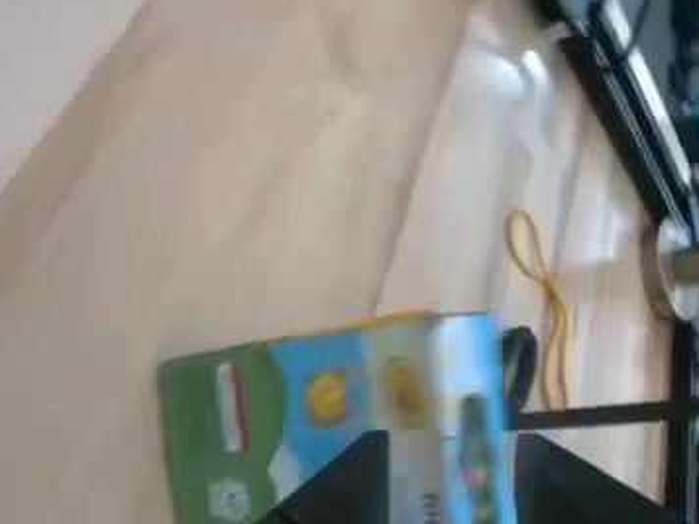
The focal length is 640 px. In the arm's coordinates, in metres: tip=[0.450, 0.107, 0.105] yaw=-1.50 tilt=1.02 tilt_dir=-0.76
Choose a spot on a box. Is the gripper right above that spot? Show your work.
Box: at (275, 401)
Going straight down, the gripper lands at: (128, 475)
Gap right in the picture: about 0.010 m
Gap up in the picture: about 0.017 m
Picture right, in the arm's axes = (cos(yaw), sin(yaw)) = (cos(-1.50), sin(-1.50)) = (0.071, -0.997)
Picture up, in the arm's axes = (-sin(yaw), cos(yaw)) = (0.997, 0.071)
Move = gap right * picture right + gap up * picture up = 0.010 * (0.071, -0.997) + 0.017 * (0.997, 0.071) = (0.018, -0.009) m
Goal = tip + move = (0.450, 0.107) + (0.018, -0.009) = (0.468, 0.098) m
Distance to move = sqrt(0.018^2 + (-0.009)^2) = 0.02012 m
Lined up (within 0.02 m)? 0.02012 >= 0.02, so no
